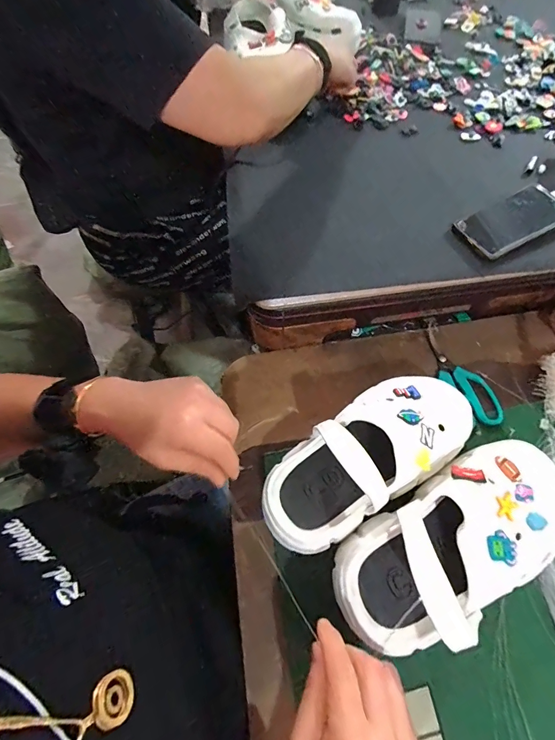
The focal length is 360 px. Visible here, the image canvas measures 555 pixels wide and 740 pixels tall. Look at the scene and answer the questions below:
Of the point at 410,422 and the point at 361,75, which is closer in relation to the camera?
the point at 410,422

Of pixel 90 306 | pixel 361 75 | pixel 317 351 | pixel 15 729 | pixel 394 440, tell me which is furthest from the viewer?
pixel 90 306

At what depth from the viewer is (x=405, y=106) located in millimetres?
586

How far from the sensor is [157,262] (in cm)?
69.3

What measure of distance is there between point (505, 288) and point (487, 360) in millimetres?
103

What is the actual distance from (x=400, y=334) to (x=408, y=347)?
0.03 meters

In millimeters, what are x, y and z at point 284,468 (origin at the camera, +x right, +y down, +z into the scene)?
(8, 98, 390)

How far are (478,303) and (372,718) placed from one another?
18.08 inches

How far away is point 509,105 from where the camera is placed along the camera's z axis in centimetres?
57.7

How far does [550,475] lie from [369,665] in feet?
0.82

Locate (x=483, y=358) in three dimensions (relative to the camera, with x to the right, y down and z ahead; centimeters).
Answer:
(29.6, -2.0, 50.8)

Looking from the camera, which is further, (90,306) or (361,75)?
(90,306)

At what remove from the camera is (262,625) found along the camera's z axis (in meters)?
0.40

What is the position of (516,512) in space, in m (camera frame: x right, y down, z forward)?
(0.224, 0.130, 0.349)

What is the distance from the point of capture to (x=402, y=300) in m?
0.46

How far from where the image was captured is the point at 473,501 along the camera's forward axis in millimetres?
343

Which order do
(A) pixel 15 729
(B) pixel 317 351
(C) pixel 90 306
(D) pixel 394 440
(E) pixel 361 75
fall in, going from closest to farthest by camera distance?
(A) pixel 15 729 < (D) pixel 394 440 < (B) pixel 317 351 < (E) pixel 361 75 < (C) pixel 90 306

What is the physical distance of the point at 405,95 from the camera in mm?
594

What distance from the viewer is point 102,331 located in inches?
52.75

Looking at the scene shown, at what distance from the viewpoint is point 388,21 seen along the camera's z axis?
0.75 metres

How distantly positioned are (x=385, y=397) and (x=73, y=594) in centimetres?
31.4

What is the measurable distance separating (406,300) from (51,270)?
1314mm

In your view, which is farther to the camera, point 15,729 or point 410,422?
point 410,422
